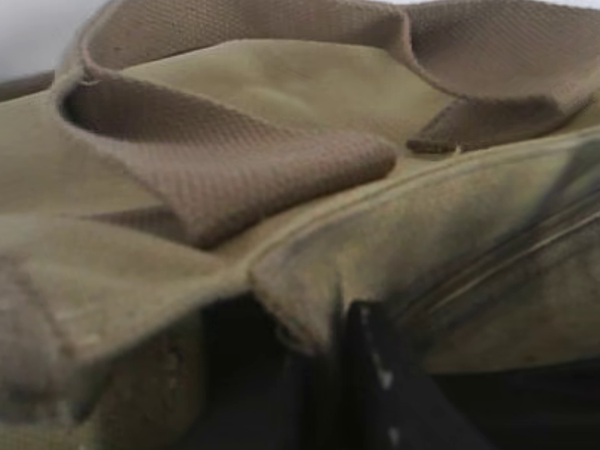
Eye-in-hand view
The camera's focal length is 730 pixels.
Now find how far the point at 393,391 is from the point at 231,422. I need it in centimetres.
2.0 centimetres.
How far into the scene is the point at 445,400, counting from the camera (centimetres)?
9.0 centimetres.
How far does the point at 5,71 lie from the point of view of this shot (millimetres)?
280 millimetres.
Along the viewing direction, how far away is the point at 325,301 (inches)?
4.4 inches.
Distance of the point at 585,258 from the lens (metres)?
0.200 metres.
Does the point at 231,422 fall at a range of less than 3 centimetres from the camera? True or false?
False.
